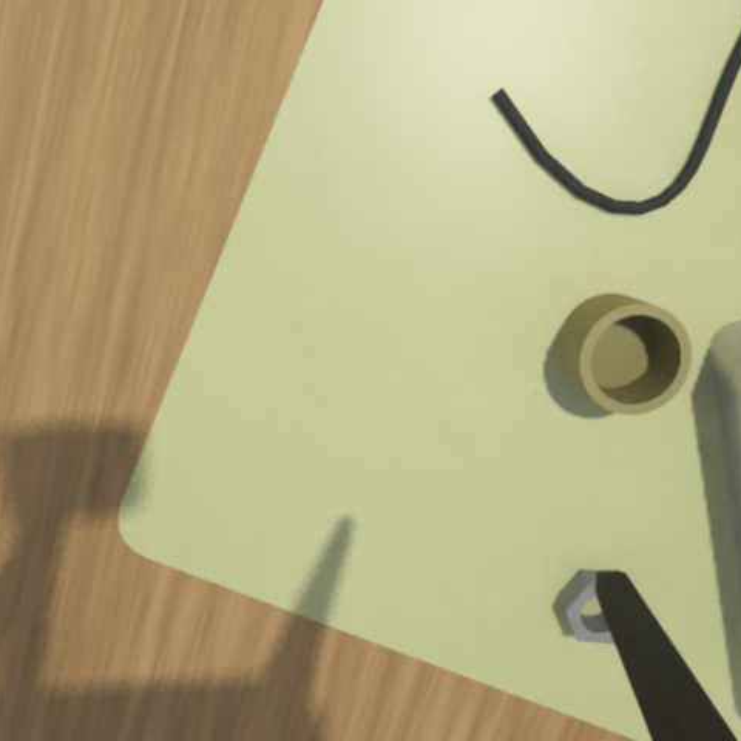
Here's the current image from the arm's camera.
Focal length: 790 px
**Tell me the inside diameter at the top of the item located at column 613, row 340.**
approx. 3.2 cm

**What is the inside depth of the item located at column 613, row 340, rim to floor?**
approx. 2.3 cm

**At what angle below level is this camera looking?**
approx. 77°

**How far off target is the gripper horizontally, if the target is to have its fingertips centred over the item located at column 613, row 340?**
approx. 11.0 cm

